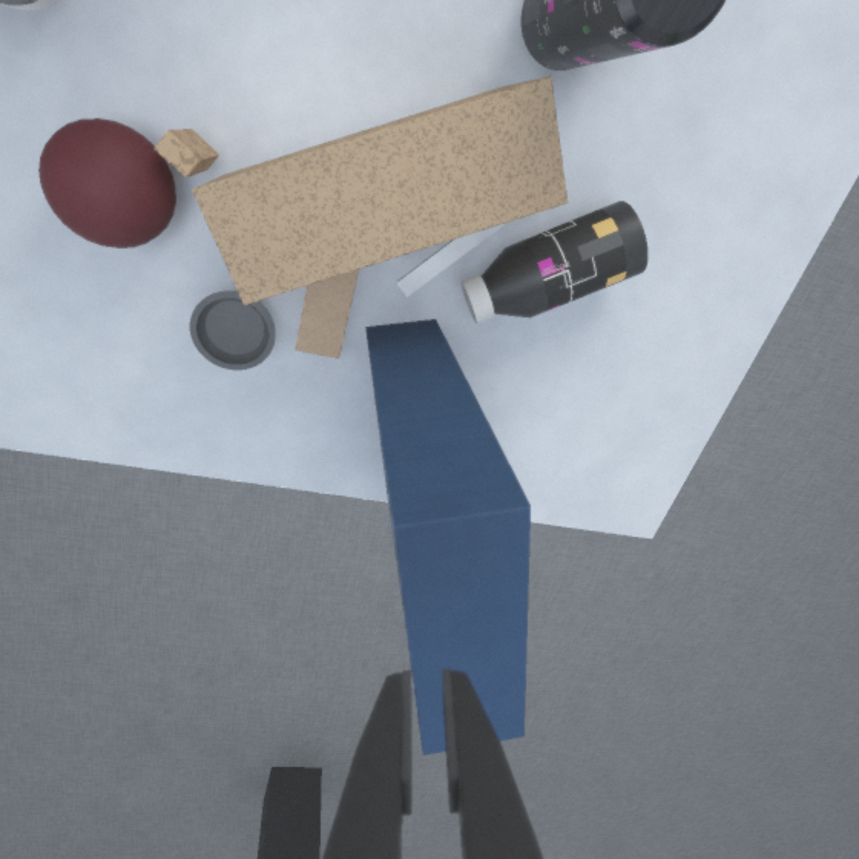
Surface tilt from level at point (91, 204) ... 10°
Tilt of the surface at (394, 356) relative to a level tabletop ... 90°
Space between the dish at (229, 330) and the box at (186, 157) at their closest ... 7.3 centimeters
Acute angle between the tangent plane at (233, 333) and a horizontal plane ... 0°
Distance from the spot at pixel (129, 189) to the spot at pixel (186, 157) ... 3.4 centimeters
